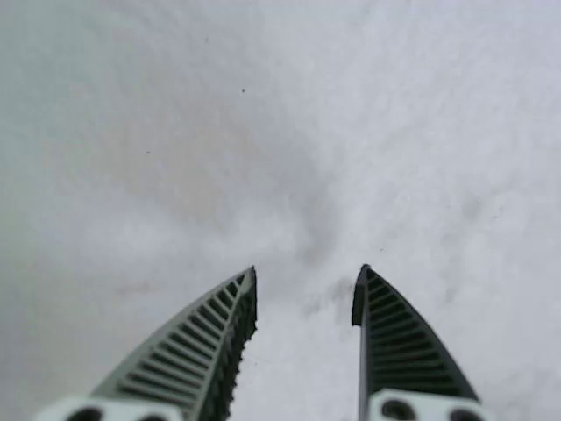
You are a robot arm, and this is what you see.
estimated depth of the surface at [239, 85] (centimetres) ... 12.5
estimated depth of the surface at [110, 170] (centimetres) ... 13.0
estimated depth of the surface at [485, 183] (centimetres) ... 13.3
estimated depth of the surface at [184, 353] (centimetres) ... 8.7
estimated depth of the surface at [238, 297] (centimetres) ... 10.7
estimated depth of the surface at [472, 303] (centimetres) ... 14.2
